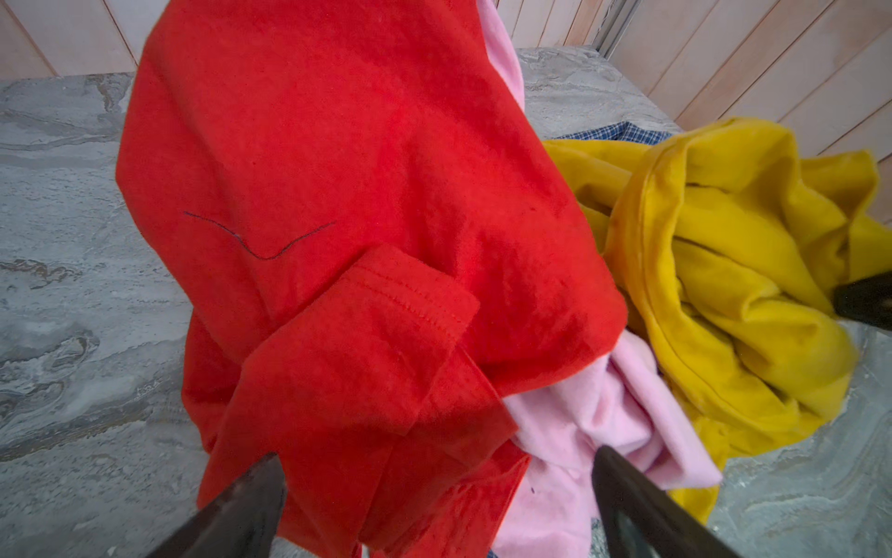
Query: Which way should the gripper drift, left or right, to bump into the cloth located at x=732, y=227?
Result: Right
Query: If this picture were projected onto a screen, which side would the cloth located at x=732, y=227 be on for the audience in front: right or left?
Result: Right
